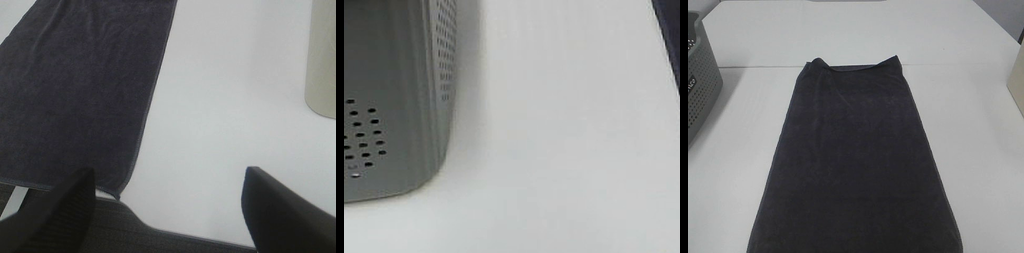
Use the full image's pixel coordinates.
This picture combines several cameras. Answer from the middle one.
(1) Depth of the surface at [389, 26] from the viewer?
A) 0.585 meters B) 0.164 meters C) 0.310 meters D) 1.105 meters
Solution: C
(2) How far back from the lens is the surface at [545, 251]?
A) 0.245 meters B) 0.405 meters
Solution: B
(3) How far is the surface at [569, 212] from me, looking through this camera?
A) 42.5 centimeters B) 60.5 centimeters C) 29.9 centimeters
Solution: A
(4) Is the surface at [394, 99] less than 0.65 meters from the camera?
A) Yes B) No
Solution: A
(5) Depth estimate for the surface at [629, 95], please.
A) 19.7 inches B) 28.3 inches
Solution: A
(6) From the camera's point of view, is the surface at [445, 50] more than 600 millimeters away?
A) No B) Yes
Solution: A
